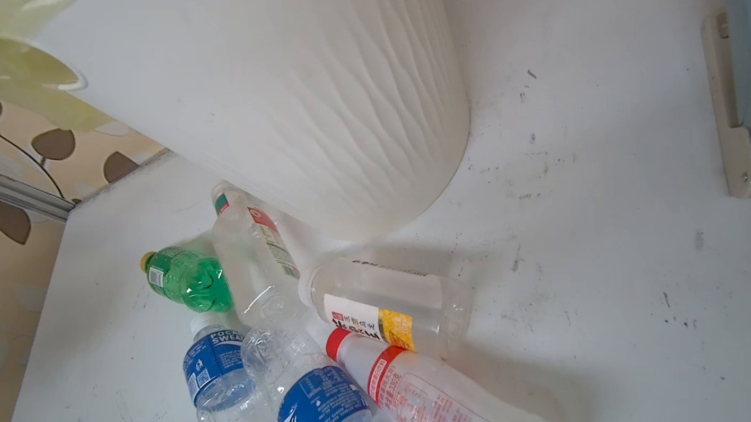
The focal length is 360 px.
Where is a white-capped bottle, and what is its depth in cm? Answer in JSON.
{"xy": [410, 309], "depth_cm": 25.8}
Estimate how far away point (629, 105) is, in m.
0.29
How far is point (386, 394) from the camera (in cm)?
25.5
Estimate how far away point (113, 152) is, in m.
0.67
